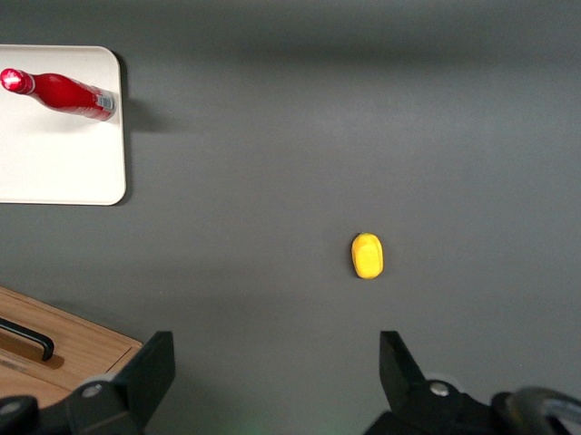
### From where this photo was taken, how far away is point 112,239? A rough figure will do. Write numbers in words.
sixty-three centimetres

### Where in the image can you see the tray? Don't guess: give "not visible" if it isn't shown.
54,163

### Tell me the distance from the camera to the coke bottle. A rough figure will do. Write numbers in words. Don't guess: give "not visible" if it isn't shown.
forty-seven centimetres

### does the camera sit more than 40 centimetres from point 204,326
yep

